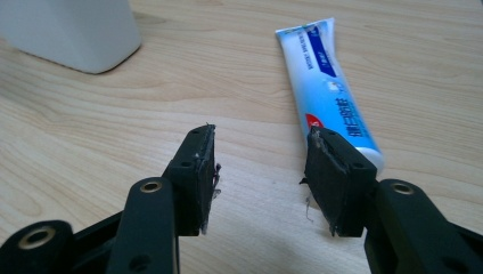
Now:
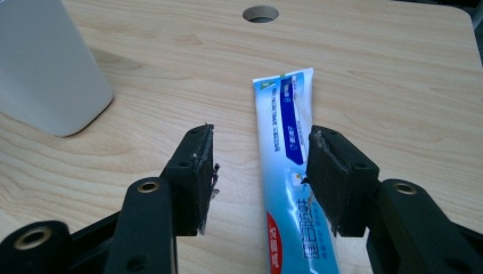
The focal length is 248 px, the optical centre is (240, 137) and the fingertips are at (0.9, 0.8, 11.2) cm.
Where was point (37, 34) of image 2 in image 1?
out of view
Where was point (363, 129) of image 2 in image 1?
[383, 68]
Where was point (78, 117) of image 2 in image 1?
[111, 53]
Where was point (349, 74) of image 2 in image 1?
[365, 28]
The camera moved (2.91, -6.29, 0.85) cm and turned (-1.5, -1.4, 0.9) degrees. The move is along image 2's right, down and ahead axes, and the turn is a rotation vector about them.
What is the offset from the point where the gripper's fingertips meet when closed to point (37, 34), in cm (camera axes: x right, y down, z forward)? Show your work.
Match in image 1: out of view, so can't triangulate
Depth ~ 16.9 cm
Right of the camera ~ -14.0 cm
Down from the camera ~ -7.1 cm
From the fingertips = (right, down, depth) - fingertips = (-14.0, -7.1, 16.9) - (0.9, 0.8, 11.2) = (-14.9, -7.9, 5.7) cm
Between the fingers? no
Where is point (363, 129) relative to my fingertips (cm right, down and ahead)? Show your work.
Match in image 1: (383, 68)
Lens distortion: small
With the camera's turn undone = (383, 68) rotated by (1.5, 1.4, -0.9) degrees = (391, 58)
Disparity in y = 58 - 129 = -71 px
Pixels from centre = 58 - 137 = -79 px
Depth = (focal length * move down - pixels from centre * move ahead) / disparity = (248 * (-6.29) - (-79) * 0.85) / (-71) = (-1559.92 - (-67.15)) / (-71) = -1492.77 / (-71) = 21.0 cm
Right of the camera = (x - centre x) * depth / focal length = (363 - 240) * 21.0 / 248 = 10.4 cm
Down from the camera = (y - centre y) * depth / focal length = (129 - 137) * 21.0 / 248 = -0.7 cm
From the fingertips = (right, down, depth) - fingertips = (10.4, -0.7, 21.0) - (0.9, 0.8, 11.2) = (9.5, -1.5, 9.8) cm
Between the fingers? no
